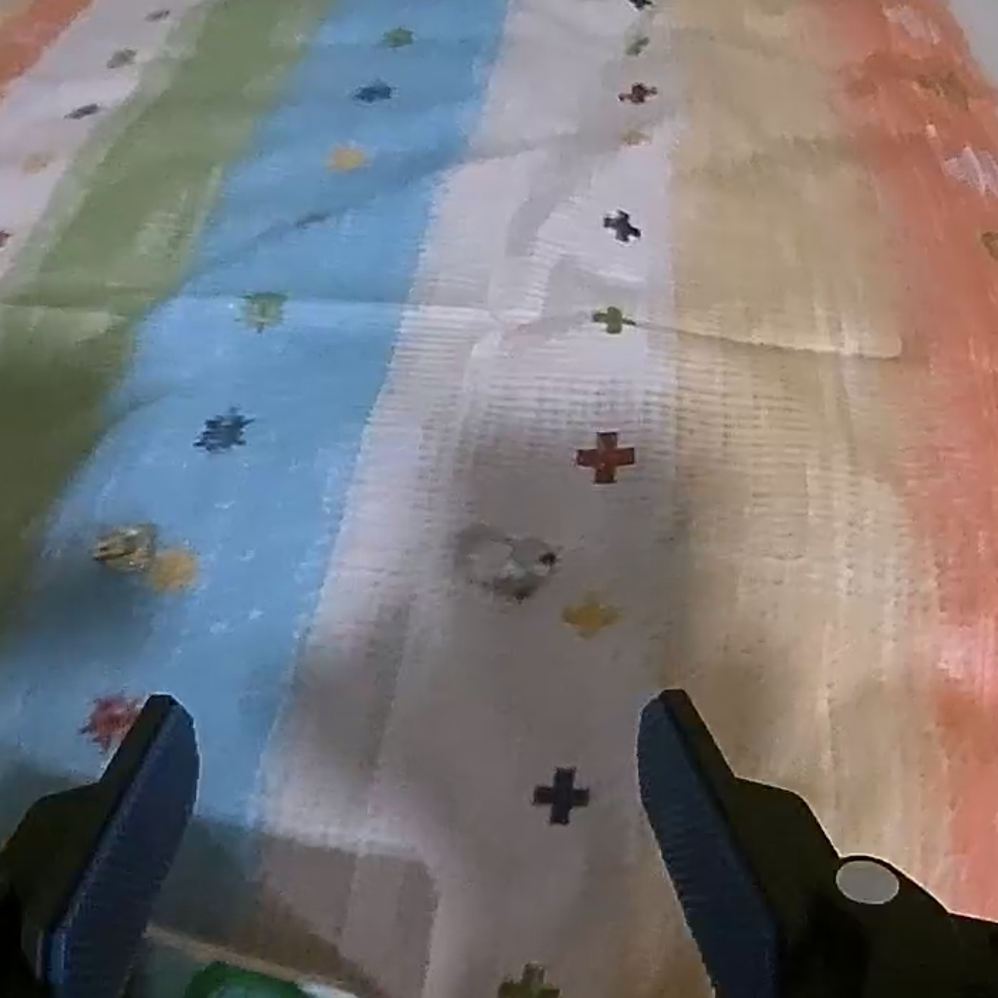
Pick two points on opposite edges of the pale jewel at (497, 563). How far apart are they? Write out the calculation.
Real size: about 3.1 cm
Opposite edges: (455, 554), (550, 575)
Apparent size = sqrt((550 - 455)^2 + (575 - 554)^2) = 97 px
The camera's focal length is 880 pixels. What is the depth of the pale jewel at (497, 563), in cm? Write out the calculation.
Distance from the camera = focal length * real size / apparent size = 880 * 3.1 / 97 = 28.1 cm
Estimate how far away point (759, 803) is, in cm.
8.8
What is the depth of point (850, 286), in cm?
32.0
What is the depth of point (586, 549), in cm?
27.4
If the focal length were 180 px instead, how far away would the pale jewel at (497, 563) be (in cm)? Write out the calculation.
Distance from the camera = focal length * real size / apparent size = 180 * 3.1 / 97 = 5.8 cm
